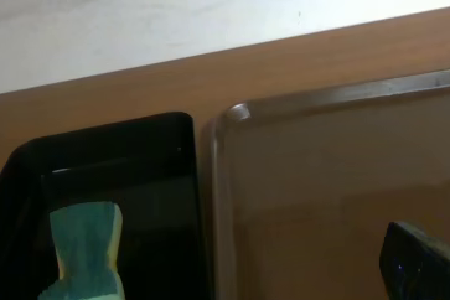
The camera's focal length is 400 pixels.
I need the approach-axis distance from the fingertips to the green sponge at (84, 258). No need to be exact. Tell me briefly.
Around 14 cm forward.
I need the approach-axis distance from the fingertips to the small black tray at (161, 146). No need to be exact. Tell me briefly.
Around 28 cm forward.
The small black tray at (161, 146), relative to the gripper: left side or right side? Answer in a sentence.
That's left.
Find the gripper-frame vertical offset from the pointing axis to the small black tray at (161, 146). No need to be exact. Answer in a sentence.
Move the gripper 15 cm down.
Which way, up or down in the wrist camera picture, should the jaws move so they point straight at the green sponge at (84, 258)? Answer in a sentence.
Shift down.
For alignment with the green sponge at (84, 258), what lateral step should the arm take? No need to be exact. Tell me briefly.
Something like 7 cm to the left.
